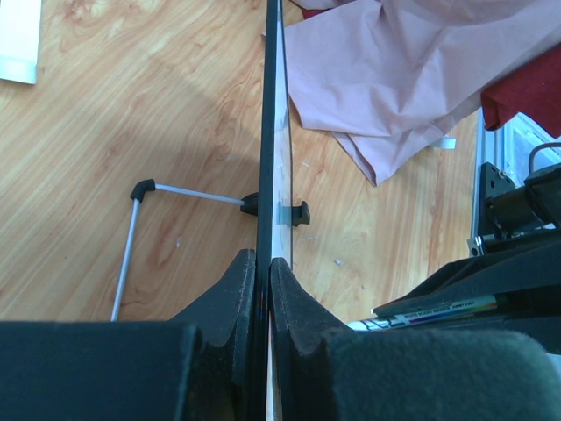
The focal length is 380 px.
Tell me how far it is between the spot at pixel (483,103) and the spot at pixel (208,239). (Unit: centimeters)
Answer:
36.3
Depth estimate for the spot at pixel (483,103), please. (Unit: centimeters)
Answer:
46.0
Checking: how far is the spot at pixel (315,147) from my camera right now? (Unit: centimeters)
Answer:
45.8
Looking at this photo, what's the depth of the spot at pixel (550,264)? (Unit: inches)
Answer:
7.9
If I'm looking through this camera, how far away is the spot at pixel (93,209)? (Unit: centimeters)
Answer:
30.3
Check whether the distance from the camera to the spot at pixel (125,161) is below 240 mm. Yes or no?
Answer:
No.
